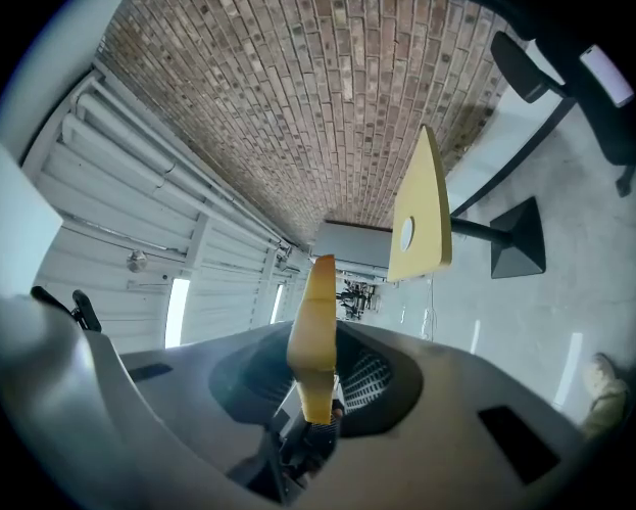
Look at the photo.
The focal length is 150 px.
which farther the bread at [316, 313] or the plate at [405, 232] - the plate
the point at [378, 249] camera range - 2.0 m
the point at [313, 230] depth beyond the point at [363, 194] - 1.5 m
